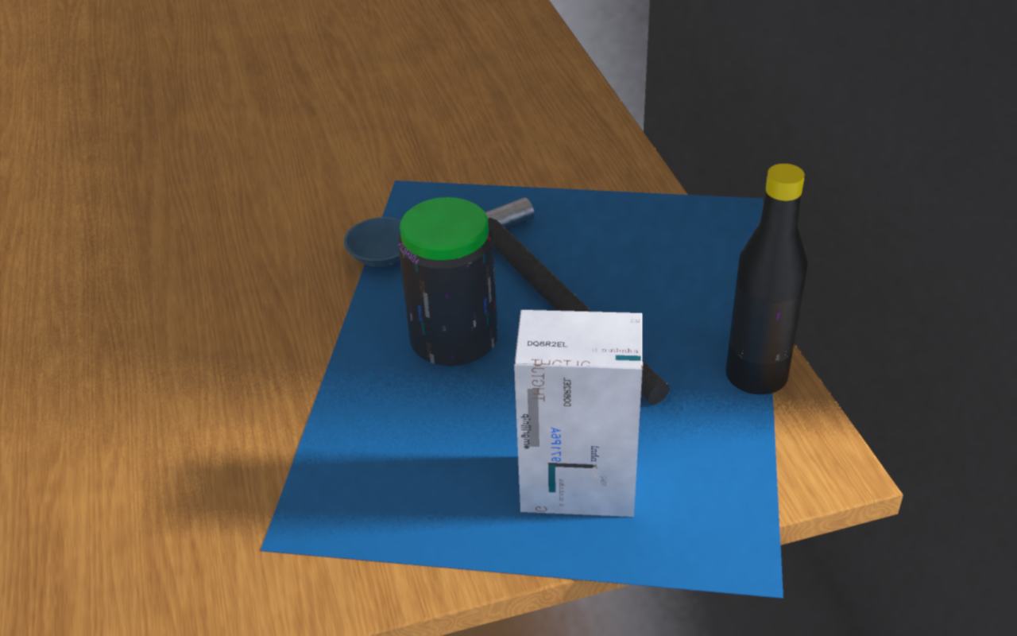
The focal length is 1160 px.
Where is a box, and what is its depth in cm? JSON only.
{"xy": [578, 411], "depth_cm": 91.9}
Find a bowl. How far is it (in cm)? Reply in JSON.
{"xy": [374, 241], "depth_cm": 129.9}
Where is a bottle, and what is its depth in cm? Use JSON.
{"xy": [769, 289], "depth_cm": 102.1}
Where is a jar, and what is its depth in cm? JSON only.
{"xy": [449, 281], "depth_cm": 107.1}
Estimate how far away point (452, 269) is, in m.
1.062
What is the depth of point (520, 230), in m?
1.313
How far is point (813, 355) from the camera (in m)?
1.808
